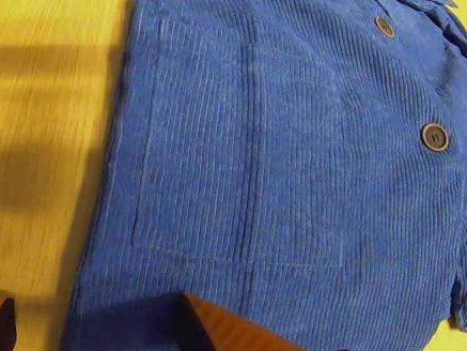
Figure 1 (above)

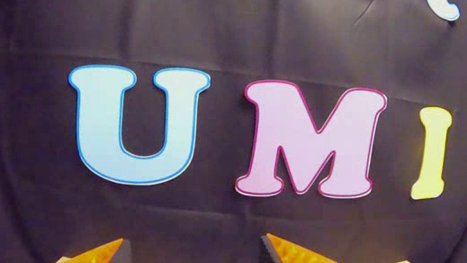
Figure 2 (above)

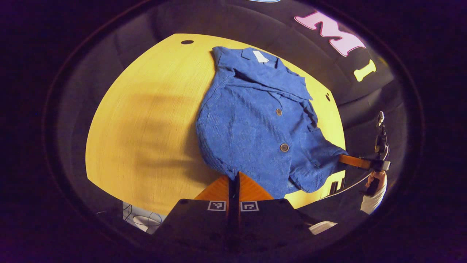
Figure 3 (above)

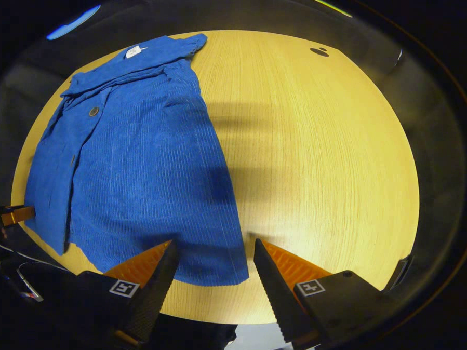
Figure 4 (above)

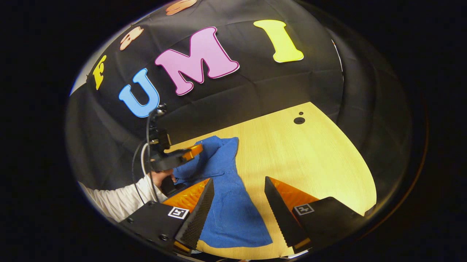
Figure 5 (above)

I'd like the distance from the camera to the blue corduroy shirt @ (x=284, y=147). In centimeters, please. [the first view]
18.7
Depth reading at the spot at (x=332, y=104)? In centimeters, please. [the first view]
21.1
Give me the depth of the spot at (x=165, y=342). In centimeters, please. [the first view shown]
14.1
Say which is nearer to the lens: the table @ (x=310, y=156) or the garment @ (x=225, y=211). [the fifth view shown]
garment
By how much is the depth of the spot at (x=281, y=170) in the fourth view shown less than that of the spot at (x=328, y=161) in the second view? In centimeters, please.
48.5
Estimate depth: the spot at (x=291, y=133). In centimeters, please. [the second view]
63.4
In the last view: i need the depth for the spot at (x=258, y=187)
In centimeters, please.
31.5
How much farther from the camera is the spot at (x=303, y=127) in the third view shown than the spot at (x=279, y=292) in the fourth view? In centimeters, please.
24.3
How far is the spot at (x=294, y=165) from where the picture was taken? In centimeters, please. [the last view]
32.3
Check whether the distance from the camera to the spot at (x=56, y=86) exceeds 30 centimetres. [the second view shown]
Yes
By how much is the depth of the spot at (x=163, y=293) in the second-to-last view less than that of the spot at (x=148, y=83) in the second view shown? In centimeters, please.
52.7
